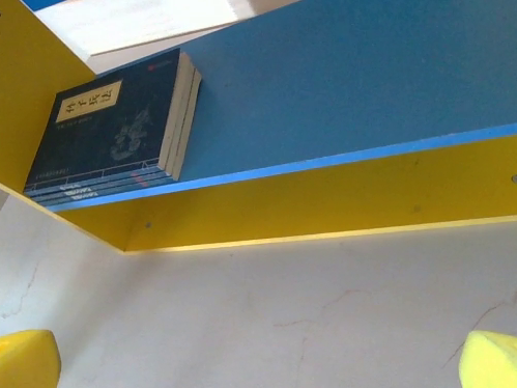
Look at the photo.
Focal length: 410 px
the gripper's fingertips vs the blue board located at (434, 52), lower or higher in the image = lower
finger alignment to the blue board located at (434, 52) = right: 13 cm and up: 4 cm
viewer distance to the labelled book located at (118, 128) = 39 cm
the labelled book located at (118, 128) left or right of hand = left
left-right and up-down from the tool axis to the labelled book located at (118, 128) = left: 13 cm and down: 4 cm
